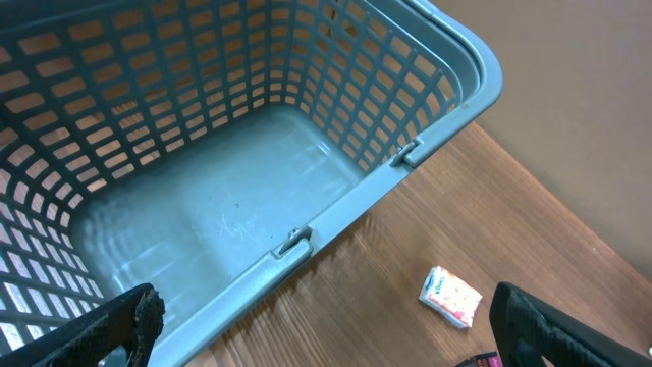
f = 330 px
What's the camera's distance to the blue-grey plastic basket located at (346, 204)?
20.3 cm
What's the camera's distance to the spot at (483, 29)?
58.3 cm
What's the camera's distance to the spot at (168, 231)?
41.8 cm
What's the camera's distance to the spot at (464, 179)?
58.7 cm
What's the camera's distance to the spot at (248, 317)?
41.0 cm
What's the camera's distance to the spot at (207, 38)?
37.5 cm
